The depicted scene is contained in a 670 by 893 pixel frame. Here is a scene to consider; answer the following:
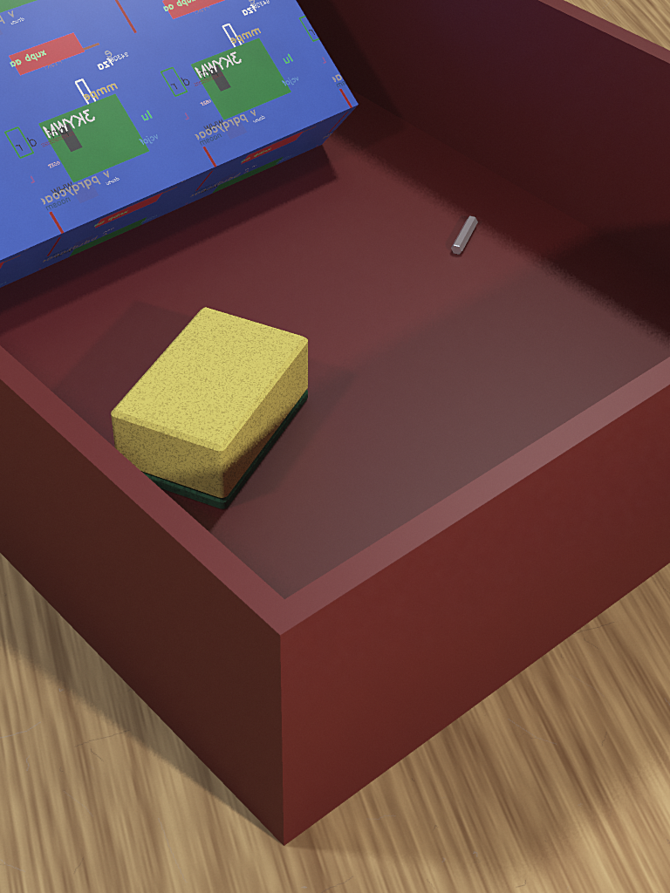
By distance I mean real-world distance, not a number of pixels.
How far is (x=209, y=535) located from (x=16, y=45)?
1.286ft

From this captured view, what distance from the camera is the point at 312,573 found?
2.165 feet

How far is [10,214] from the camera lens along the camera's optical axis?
2.519 ft

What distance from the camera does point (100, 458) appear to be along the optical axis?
1.775 ft

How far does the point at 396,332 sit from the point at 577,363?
0.311 ft

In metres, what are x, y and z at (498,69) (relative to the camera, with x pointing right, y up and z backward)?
(0.093, 0.215, -0.860)

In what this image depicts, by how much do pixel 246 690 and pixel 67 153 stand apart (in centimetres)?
37.4

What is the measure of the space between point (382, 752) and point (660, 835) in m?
0.109

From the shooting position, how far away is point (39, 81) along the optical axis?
2.609 feet

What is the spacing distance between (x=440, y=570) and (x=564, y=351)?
0.275m

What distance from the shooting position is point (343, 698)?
0.532 metres

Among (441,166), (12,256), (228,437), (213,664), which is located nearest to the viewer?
(213,664)

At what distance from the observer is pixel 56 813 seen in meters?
0.571

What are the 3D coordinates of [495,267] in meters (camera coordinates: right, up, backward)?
(0.088, 0.099, -0.830)

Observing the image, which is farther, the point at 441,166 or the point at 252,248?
the point at 441,166

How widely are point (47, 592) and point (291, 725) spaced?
17.0 cm

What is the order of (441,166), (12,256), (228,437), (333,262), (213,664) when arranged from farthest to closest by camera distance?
1. (441,166)
2. (333,262)
3. (12,256)
4. (228,437)
5. (213,664)

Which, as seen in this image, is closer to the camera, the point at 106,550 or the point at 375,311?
the point at 106,550

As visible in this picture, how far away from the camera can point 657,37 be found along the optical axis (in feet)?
3.405

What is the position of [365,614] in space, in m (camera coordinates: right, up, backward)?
(0.010, -0.057, -0.511)

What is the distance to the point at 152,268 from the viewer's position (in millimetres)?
826

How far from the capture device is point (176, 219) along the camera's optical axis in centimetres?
86.1

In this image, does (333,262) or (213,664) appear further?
(333,262)
